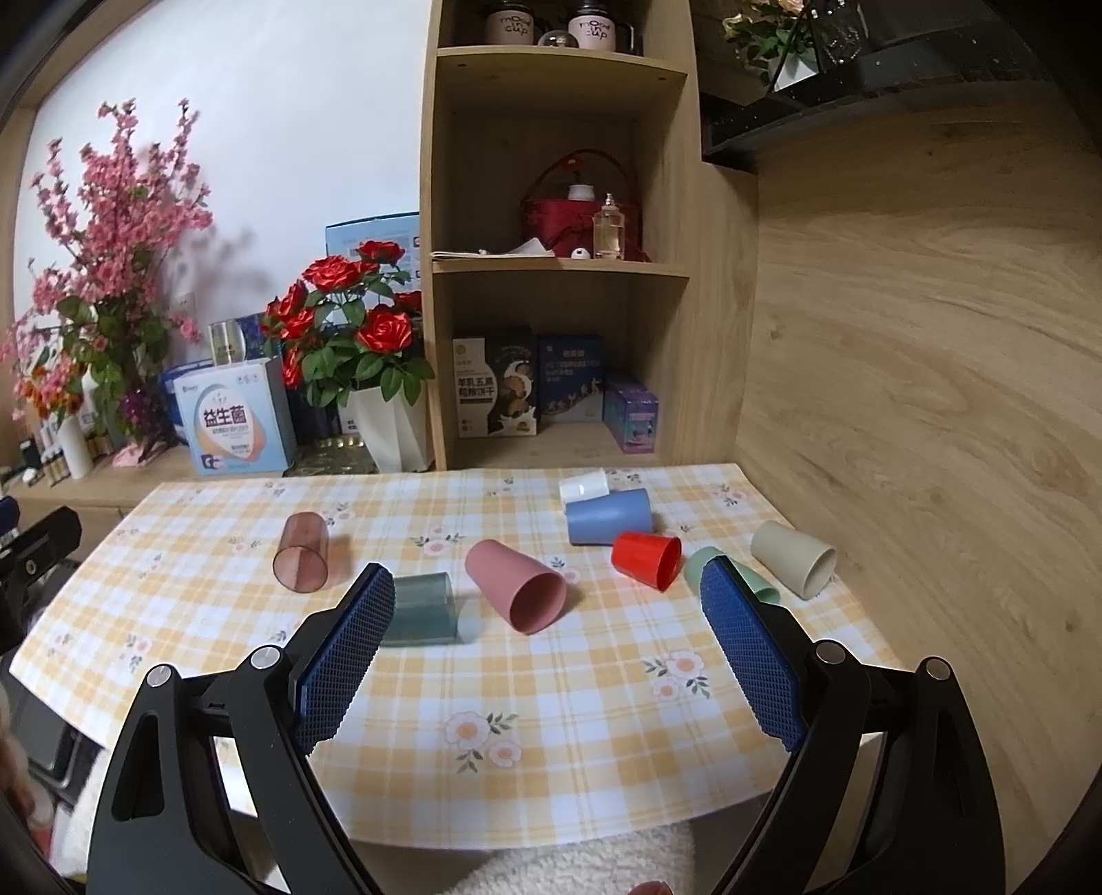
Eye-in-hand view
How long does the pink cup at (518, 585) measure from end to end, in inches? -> 4.6 in
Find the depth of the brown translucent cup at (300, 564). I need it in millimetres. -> 426 mm
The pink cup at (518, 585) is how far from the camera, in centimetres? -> 38.1 cm
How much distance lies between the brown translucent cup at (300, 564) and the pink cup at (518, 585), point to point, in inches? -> 10.3 in
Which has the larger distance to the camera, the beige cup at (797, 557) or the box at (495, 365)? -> The box
